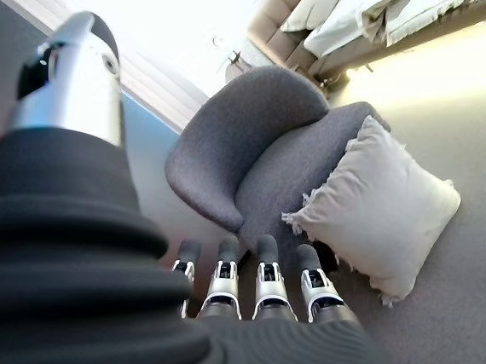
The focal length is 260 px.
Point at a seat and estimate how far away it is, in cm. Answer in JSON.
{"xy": [266, 141], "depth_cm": 139.5}
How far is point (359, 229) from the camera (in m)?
0.741
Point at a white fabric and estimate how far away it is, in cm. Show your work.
Pixel: (381, 210)
Opposite edges: (342, 258), (419, 165)
Span in the image = √((419 - 342)² + (258 - 165)²) = 121 px
True span ≈ 35.4 cm
Distance = focal length · true span / span in the image = 260 · 35.4 / 121 = 76.1 cm
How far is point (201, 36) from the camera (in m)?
2.220
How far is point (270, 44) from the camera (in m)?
2.394
